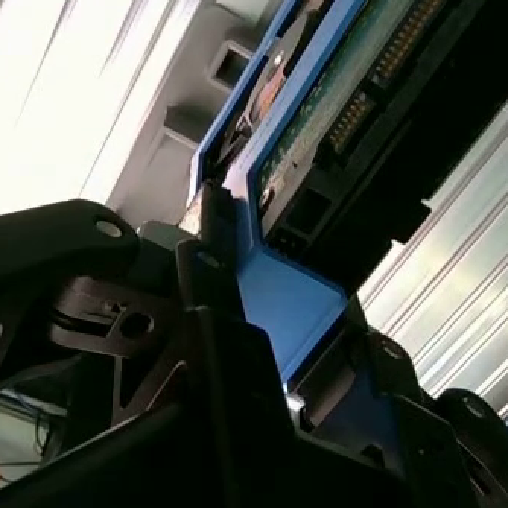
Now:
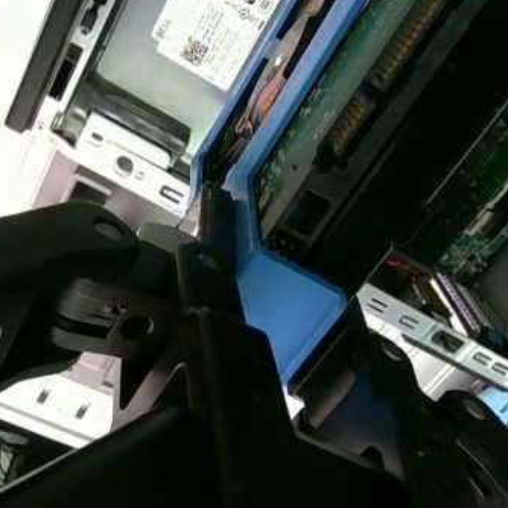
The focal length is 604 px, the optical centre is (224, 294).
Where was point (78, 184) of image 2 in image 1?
[229, 53]
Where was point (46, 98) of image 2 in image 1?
out of view
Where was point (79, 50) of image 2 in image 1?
out of view
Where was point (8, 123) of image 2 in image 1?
out of view
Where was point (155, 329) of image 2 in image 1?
moved
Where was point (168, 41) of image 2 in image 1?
out of view
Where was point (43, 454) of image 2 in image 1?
[86, 424]
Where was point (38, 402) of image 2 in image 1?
hidden
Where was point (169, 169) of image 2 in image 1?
out of view
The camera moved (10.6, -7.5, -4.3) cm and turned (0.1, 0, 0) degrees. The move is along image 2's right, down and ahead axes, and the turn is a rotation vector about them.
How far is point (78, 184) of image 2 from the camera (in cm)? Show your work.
In image 1: (229, 53)
Lens distortion: small
With the camera's turn undone = (229, 53) rotated by (-0.1, 0, 0) degrees = (229, 54)
Shift in x = 229 - 78 = 151 px
Pixels from centre = 229 - 224 = 5 px
Depth = (focal length * move right - pixels from centre * move ahead) / shift = (604 * 10.6 - 5 * (-4.3)) / 151 = (6402.4 - (-21.5)) / 151 = 6423.9 / 151 = 42.5 cm
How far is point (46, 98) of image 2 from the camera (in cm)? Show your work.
In image 1: out of view, so can't triangulate
Estimated depth ~ 27.2 cm
